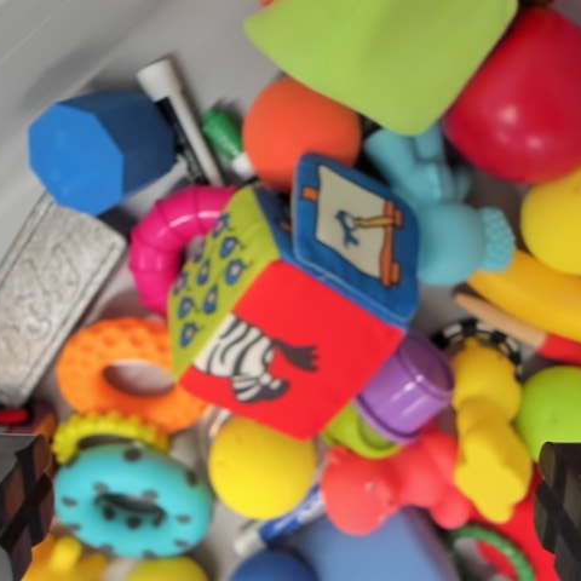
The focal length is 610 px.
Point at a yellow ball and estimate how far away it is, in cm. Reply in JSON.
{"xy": [260, 466], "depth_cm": 33.3}
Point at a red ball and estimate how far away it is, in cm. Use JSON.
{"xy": [529, 97], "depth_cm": 27.9}
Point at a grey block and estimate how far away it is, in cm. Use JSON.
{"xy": [39, 297], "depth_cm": 34.3}
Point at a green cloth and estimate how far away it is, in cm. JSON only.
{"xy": [384, 49], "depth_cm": 24.7}
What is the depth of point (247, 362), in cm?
25.7
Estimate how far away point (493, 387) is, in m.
0.349
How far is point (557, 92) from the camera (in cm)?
27.8
